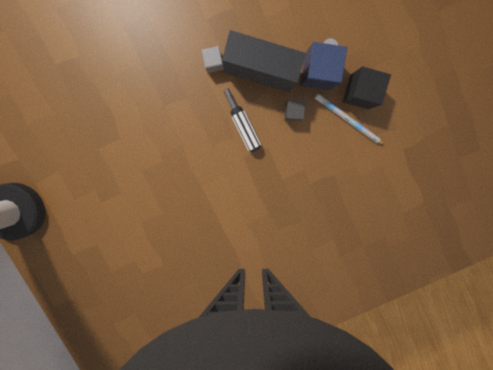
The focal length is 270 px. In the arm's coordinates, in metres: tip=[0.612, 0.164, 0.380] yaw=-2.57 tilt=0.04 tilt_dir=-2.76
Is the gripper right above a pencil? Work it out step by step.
Pencil: pixel (348, 118)
Where the gripper would land: (244, 193)
Error right in the picture ~ 0.165 m
Error up in the picture ~ 0.115 m
Picture right, in the arm's axes = (cos(yaw), sin(yaw)) = (cos(-2.57), sin(-2.57)) = (-0.841, -0.541)
Picture up, in the arm's axes = (-sin(yaw), cos(yaw)) = (0.541, -0.841)
Move = error right * picture right + error up * picture up = 0.165 * (-0.841, -0.541) + 0.115 * (0.541, -0.841) = (-0.077, -0.186) m
Target = tip + move = (0.612, 0.164) + (-0.077, -0.186) = (0.535, -0.022) m
Length of the move = sqrt((-0.077)**2 + (-0.186)**2) = 0.201 m
Lined up (within 0.02 m)? 0.201 >= 0.02, so no
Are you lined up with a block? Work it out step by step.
Block: pixel (294, 110)
Where the gripper would land: (244, 193)
Error right in the picture ~ 0.076 m
Error up in the picture ~ 0.127 m
Picture right, in the arm's axes = (cos(yaw), sin(yaw)) = (cos(-2.57), sin(-2.57)) = (-0.841, -0.541)
Picture up, in the arm's axes = (-sin(yaw), cos(yaw)) = (0.541, -0.841)
Move = error right * picture right + error up * picture up = 0.076 * (-0.841, -0.541) + 0.127 * (0.541, -0.841) = (0.005, -0.148) m
Target = tip + move = (0.612, 0.164) + (0.005, -0.148) = (0.617, 0.016) m
Length of the move = sqrt(0.005**2 + (-0.148)**2) = 0.148 m
Lined up (within 0.02 m)? 0.148 >= 0.02, so no
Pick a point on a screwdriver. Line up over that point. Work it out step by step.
Screwdriver: pixel (243, 124)
Where the gripper would land: (244, 193)
Error right in the picture ~ -0.001 m
Error up in the picture ~ 0.109 m
Picture right, in the arm's axes = (cos(yaw), sin(yaw)) = (cos(-2.57), sin(-2.57)) = (-0.841, -0.541)
Picture up, in the arm's axes = (-sin(yaw), cos(yaw)) = (0.541, -0.841)
Move = error right * picture right + error up * picture up = -0.001 * (-0.841, -0.541) + 0.109 * (0.541, -0.841) = (0.060, -0.091) m
Target = tip + move = (0.612, 0.164) + (0.060, -0.091) = (0.672, 0.073) m
Length of the move = sqrt(0.060**2 + (-0.091)**2) = 0.109 m
Already lined up (within 0.02 m)? 0.109 >= 0.02, so no
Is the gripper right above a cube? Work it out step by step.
Cube: pixel (324, 65)
Where the gripper would land: (244, 193)
Error right in the picture ~ 0.111 m
Error up in the picture ~ 0.184 m
Picture right, in the arm's axes = (cos(yaw), sin(yaw)) = (cos(-2.57), sin(-2.57)) = (-0.841, -0.541)
Picture up, in the arm's axes = (-sin(yaw), cos(yaw)) = (0.541, -0.841)
Move = error right * picture right + error up * picture up = 0.111 * (-0.841, -0.541) + 0.184 * (0.541, -0.841) = (0.006, -0.215) m
Target = tip + move = (0.612, 0.164) + (0.006, -0.215) = (0.618, -0.051) m
Length of the move = sqrt(0.006**2 + (-0.215)**2) = 0.215 m
Lined up (within 0.02 m)? 0.215 >= 0.02, so no
